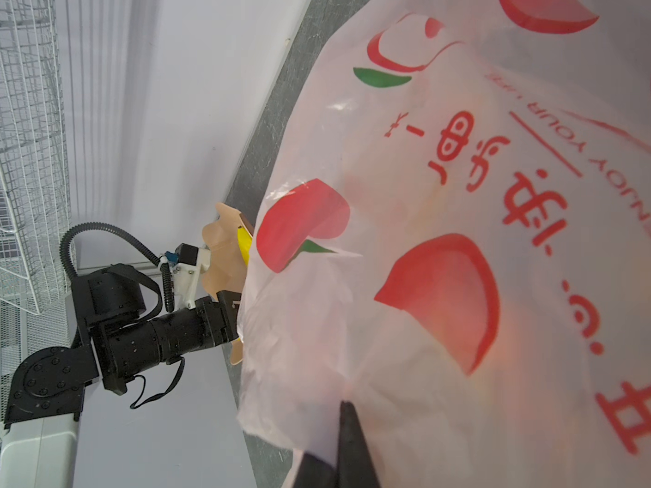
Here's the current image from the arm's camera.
Operator: What's the depth of point <235, 98> in this frame, in mm? Use a full sentence.
Robot: The camera depth at point <235, 98> is 525 mm.
Operator: Camera-wise, point <10, 333> or point <6, 151>, which is closer? Use a full sentence.
Robot: In the comparison between point <10, 333> and point <6, 151>, the closer to the camera is point <6, 151>.
Operator: What depth would a depth sensor at the camera report for point <198, 436>, in mm? Use a full sentence.
Robot: Point <198, 436> is at a depth of 717 mm.
Operator: How far into the scene is point <186, 98>, counting from the camera, in mm? Use a full sentence.
Robot: From the lens, point <186, 98> is about 495 mm away.
